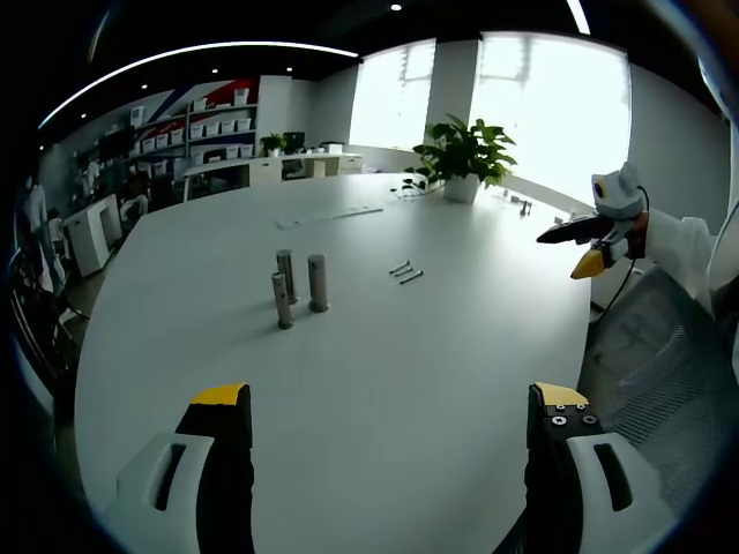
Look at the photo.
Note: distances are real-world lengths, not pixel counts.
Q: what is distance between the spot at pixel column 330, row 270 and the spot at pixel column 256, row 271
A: about 11.7 centimetres
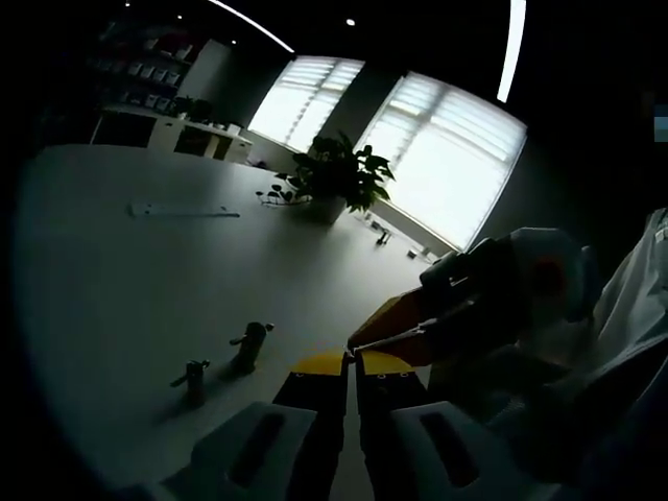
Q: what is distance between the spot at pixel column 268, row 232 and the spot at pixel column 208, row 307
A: about 31.5 centimetres
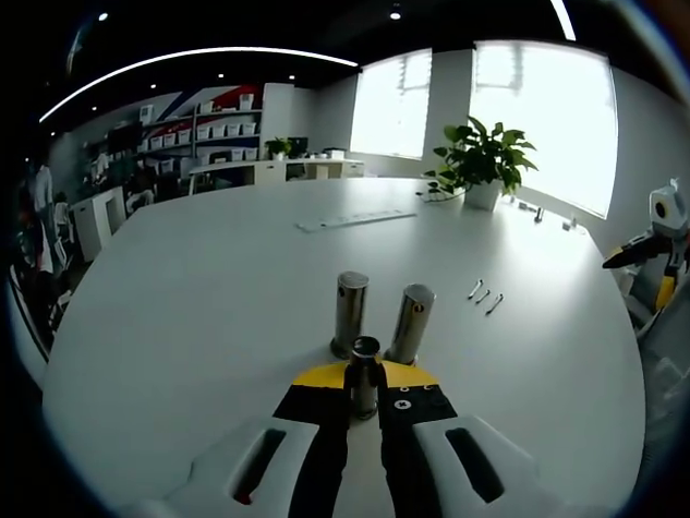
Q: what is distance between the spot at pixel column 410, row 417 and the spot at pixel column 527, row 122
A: about 278.0 centimetres
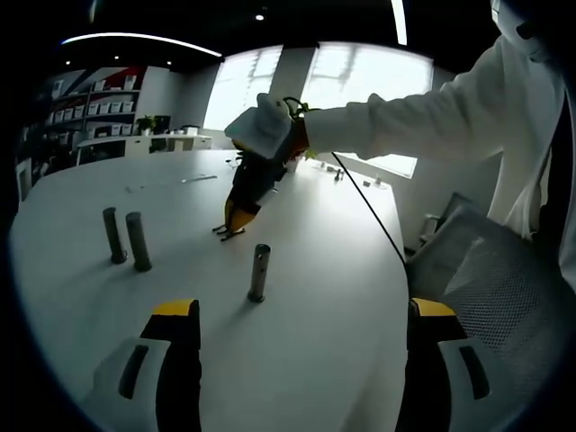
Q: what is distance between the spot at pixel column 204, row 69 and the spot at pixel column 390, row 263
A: about 554.5 centimetres
